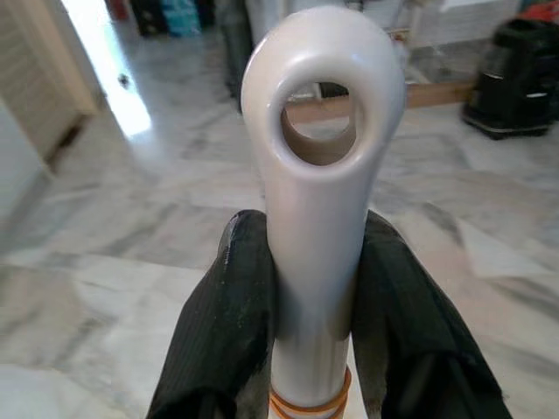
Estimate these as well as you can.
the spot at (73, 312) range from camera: 98.0 cm
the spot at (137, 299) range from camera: 98.6 cm
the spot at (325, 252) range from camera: 6.8 cm
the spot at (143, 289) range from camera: 100.9 cm
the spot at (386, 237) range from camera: 7.7 cm
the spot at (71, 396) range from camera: 82.6 cm
